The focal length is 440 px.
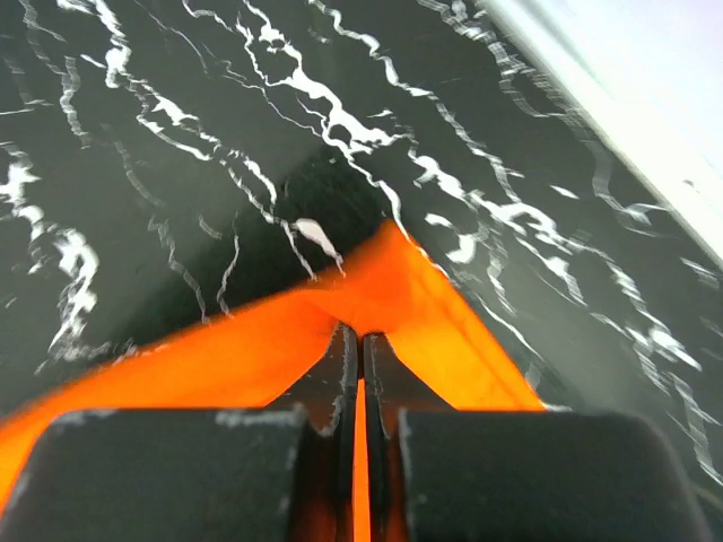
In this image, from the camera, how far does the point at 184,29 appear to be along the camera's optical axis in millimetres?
231

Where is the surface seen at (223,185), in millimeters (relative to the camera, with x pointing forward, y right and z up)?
(231, -75, 47)

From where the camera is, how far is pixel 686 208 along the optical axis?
0.775 ft

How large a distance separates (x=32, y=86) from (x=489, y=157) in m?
0.243

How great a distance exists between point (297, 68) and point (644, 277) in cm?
21.6

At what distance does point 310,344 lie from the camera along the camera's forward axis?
7.99 inches

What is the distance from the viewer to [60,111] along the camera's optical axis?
229 mm

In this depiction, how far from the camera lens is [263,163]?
231mm

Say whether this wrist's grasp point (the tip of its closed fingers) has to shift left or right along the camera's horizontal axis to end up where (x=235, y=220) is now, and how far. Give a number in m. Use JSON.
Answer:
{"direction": "left", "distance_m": 0.066}

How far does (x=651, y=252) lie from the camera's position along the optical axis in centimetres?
23.5

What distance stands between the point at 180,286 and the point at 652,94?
0.271 meters

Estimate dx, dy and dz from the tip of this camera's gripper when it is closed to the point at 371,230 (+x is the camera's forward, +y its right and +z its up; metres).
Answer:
(0.083, 0.004, 0.043)

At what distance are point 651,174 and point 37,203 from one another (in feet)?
1.069

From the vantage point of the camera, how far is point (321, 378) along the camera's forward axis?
0.095 m

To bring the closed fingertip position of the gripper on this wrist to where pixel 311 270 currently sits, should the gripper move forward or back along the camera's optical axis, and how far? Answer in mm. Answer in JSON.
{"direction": "forward", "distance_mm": 82}

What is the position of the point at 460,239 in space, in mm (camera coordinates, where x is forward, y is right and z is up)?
(233, 50, 19)

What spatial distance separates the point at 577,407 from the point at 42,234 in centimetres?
29.7

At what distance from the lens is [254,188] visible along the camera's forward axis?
0.759 ft

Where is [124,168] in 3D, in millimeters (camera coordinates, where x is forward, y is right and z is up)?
(230, -126, 56)

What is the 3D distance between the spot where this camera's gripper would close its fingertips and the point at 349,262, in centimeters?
8.7

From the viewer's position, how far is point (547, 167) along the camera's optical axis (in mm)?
235

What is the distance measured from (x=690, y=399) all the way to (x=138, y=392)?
0.942ft
